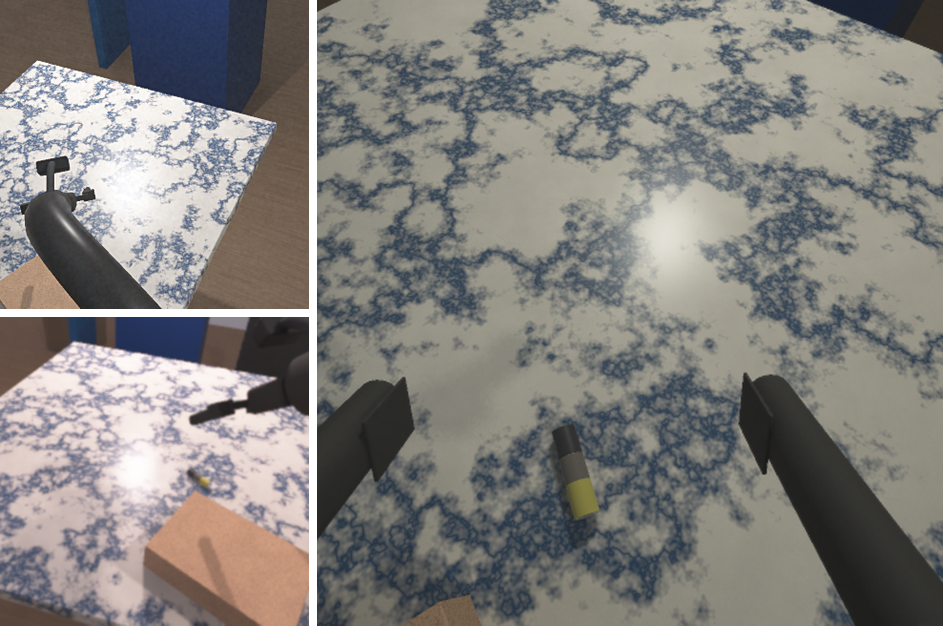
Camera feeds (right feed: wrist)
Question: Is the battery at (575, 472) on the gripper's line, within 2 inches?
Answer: Nope

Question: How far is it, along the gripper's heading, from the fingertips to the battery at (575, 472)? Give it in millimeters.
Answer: Approx. 93 millimeters

